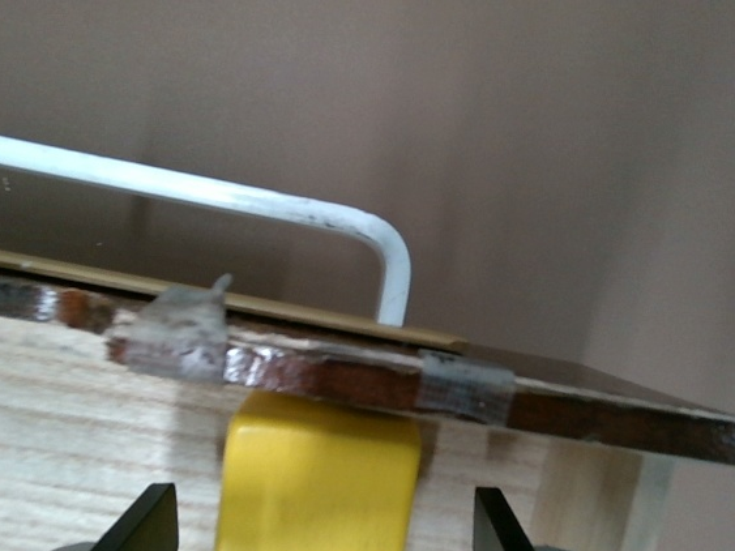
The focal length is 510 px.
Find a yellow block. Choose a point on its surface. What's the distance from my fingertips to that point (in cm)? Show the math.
Where the fingertips would meet: at (330, 499), depth ≈ 16.4 cm
Yellow block: at (321, 475), depth ≈ 13.0 cm
Forward = object depth - fingertip depth = 13.0 - 16.4 = -3.4 cm
Right of the fingertips ≈ 0.0 cm
Down from the fingertips ≈ -1.8 cm
Distance = √(forward² + right² + down²) = √((-3.4)² + 0.0² + (-1.8)²) = 3.8 cm
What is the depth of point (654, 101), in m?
0.278
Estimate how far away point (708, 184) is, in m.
0.286
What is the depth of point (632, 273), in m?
0.291
